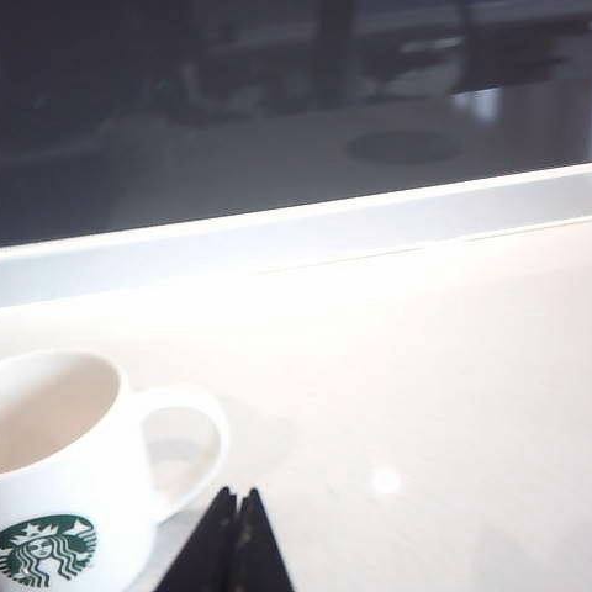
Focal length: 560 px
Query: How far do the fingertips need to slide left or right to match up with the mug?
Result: Left by 100 mm.
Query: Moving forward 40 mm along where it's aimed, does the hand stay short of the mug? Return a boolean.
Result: True
